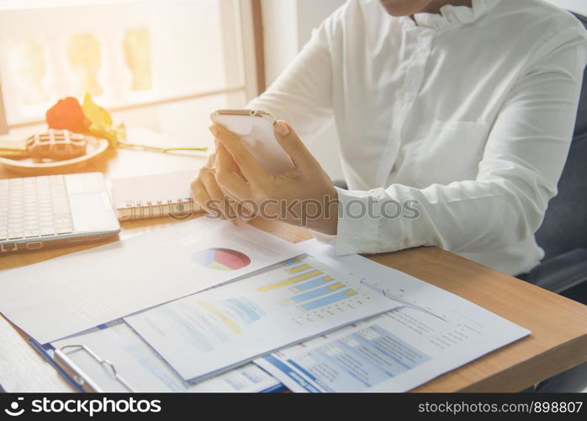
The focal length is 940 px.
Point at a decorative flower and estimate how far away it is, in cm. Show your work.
Pixel: (95, 124)
Opposite edges: (50, 109), (206, 149)
Size in pixels = sqrt((206 - 50)**2 + (149 - 109)**2) = 161 px
Actual size ~ 30.3 cm
Distance = focal length * actual size / size in pixels = 940 * 30.3 / 161 = 176.9 cm
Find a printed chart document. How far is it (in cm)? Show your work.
Pixel: (254, 317)
Opposite edges: (148, 343), (390, 300)
Size in pixels = sqrt((390 - 148)**2 + (343 - 300)**2) = 246 px
Actual size ~ 27.2 cm
Distance = focal length * actual size / size in pixels = 940 * 27.2 / 246 = 103.9 cm
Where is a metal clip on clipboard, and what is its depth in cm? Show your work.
Pixel: (79, 374)
Opposite edges: (55, 353), (135, 391)
Size in pixels = sqrt((135 - 55)**2 + (391 - 353)**2) = 89 px
Actual size ~ 9.0 cm
Distance = focal length * actual size / size in pixels = 940 * 9.0 / 89 = 95.1 cm
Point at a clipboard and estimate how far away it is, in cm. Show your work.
Pixel: (107, 365)
Opposite edges: (29, 340), (283, 388)
Size in pixels = sqrt((283 - 29)**2 + (388 - 340)**2) = 258 px
Actual size ~ 26.5 cm
Distance = focal length * actual size / size in pixels = 940 * 26.5 / 258 = 96.6 cm
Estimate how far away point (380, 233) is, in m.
1.185
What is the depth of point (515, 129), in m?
1.337
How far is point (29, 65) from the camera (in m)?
2.047
